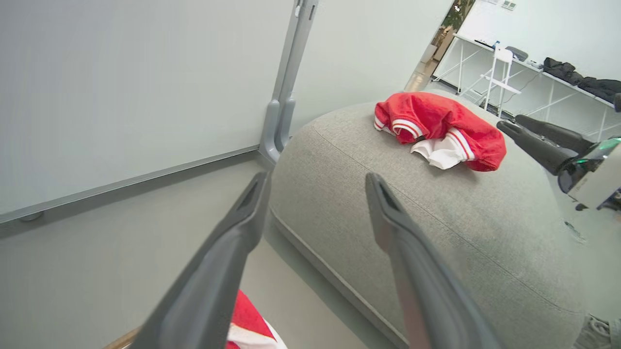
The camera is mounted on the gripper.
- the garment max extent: 21.7 centimeters
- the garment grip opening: 11.7 centimeters
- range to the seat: 41.3 centimeters
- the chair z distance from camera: 258.0 centimeters
